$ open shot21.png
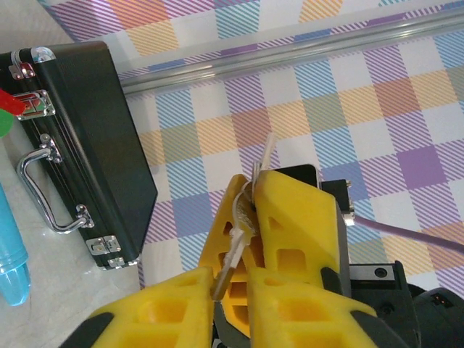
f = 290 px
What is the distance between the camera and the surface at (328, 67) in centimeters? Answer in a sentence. I'd estimate 70.0cm.
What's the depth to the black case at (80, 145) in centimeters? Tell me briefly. About 32.4cm.
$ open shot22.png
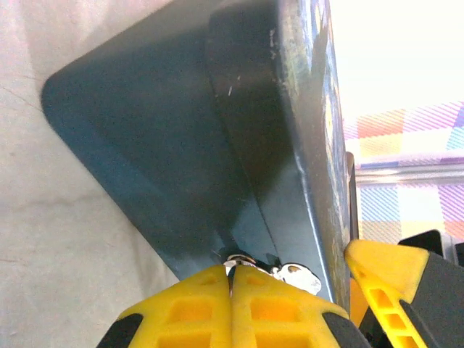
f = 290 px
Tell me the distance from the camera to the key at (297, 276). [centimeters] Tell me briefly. Roughly 9.7cm from the viewpoint.
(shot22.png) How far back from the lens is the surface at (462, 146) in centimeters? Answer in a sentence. It's 62.1cm away.
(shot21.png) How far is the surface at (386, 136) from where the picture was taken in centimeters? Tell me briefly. About 65.7cm from the camera.
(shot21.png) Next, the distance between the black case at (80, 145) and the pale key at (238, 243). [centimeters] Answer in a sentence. It's about 29.5cm.
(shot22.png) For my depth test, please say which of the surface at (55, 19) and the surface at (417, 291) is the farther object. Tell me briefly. Farther: the surface at (417, 291)
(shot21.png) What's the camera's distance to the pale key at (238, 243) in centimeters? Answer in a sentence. The depth is 9.1cm.
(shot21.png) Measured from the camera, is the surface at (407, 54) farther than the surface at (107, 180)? Yes.
